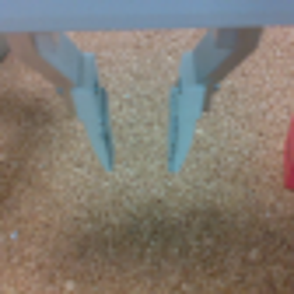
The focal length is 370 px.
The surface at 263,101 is 0 millimeters above the work surface.
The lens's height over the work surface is 198 millimeters.
